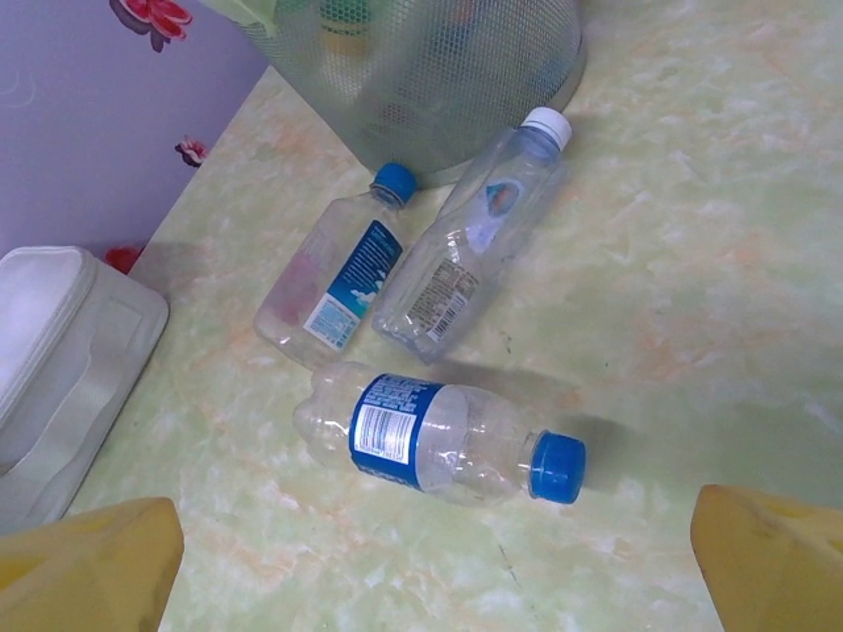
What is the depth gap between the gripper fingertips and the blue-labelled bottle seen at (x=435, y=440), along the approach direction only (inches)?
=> 5.0 in in the pointing direction.
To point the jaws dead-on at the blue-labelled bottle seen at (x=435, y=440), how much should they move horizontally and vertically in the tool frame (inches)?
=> You'd move 0.1 in right and 3.3 in down.
